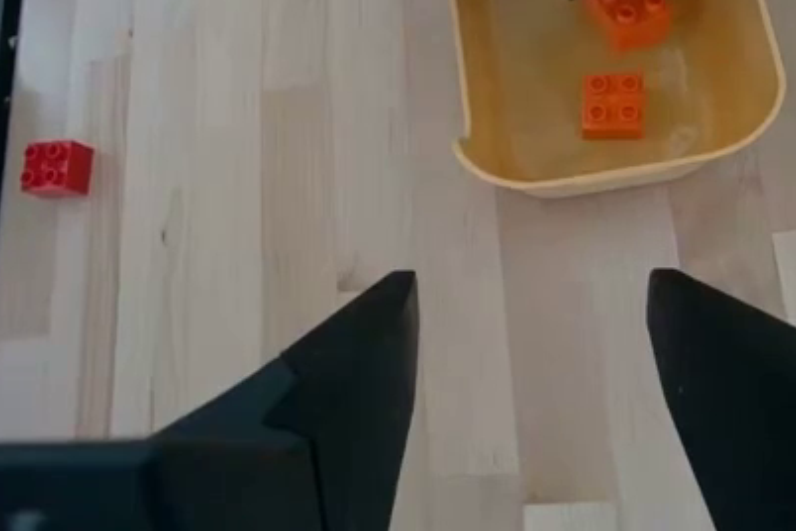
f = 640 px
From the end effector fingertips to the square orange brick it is 251 millimeters.
